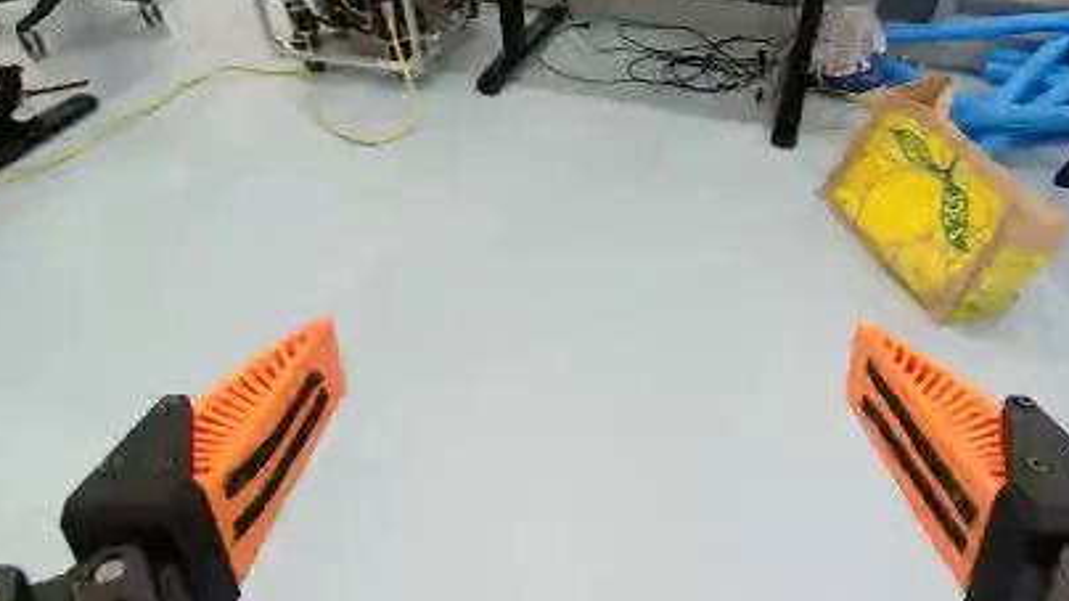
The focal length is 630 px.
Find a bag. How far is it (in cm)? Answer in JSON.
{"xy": [916, 189], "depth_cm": 129.0}
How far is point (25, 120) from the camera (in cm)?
171.7
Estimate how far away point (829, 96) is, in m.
1.87
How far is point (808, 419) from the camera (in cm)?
108.5
